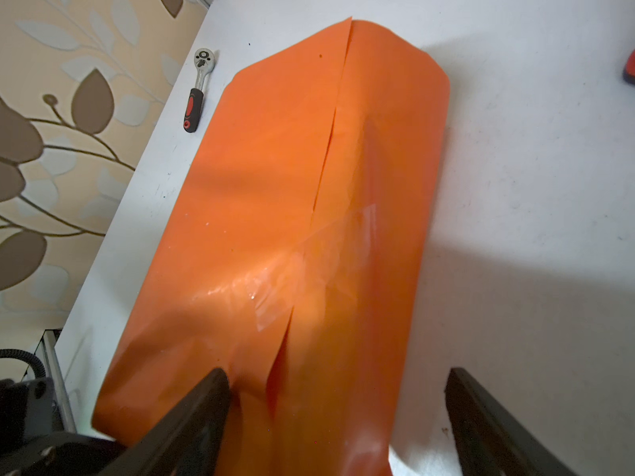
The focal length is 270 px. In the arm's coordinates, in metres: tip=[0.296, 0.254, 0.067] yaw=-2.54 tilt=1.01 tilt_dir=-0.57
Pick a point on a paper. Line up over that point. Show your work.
Paper: pixel (278, 185)
Going straight down, the gripper lands at: (336, 383)
Gap right in the picture ~ -0.017 m
Gap up in the picture ~ 0.074 m
Picture right, in the arm's axes = (cos(yaw), sin(yaw)) = (cos(-2.54), sin(-2.54)) = (-0.824, -0.566)
Picture up, in the arm's axes = (-sin(yaw), cos(yaw)) = (0.566, -0.824)
Move = gap right * picture right + gap up * picture up = -0.017 * (-0.824, -0.566) + 0.074 * (0.566, -0.824) = (0.056, -0.051) m
Goal = tip + move = (0.296, 0.254) + (0.056, -0.051) = (0.352, 0.203) m
Length of the move = sqrt(0.056**2 + (-0.051)**2) = 0.076 m
Lined up to begin with (within 0.02 m)? 0.076 >= 0.02, so no
